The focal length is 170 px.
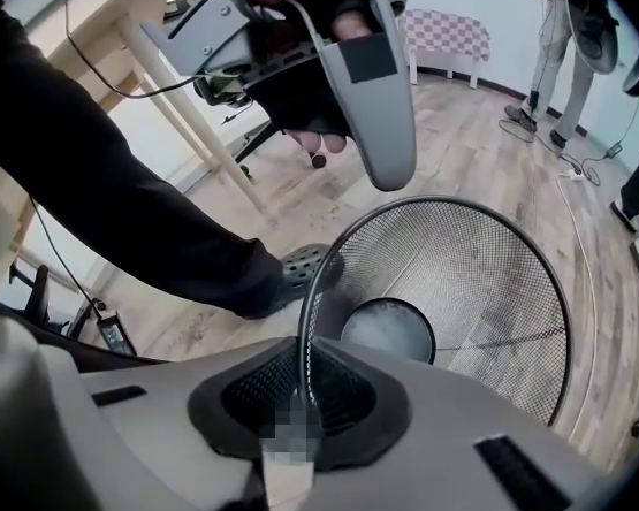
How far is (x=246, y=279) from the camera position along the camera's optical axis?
30.0cm

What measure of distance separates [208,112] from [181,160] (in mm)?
442

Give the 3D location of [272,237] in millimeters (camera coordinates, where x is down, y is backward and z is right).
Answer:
(-56, -527, -146)

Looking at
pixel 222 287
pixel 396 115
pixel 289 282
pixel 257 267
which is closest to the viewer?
pixel 396 115

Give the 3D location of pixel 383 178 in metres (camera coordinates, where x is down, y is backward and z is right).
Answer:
(-0.033, -0.070, 0.028)

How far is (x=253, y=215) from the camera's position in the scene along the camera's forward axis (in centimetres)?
60.1

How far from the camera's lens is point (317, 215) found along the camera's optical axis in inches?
20.81

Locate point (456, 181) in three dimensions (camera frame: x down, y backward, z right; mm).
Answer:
(-250, -488, 468)

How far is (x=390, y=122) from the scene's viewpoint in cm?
5.5

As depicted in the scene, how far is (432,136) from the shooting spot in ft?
2.130

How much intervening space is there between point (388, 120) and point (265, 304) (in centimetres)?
37.1

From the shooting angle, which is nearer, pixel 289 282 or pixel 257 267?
pixel 257 267

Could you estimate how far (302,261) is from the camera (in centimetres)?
37.2

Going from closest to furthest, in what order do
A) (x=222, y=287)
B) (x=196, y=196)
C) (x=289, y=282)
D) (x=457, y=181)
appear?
(x=222, y=287), (x=289, y=282), (x=457, y=181), (x=196, y=196)

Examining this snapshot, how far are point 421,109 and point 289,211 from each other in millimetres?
1100

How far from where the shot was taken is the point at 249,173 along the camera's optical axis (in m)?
0.781

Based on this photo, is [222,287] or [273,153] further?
[273,153]

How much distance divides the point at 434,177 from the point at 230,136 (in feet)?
3.940

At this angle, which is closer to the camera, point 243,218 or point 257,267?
point 257,267

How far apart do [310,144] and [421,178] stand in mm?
562

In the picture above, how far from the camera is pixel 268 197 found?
0.635m

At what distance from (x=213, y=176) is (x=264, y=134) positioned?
0.444 m

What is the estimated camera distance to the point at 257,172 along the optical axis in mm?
763
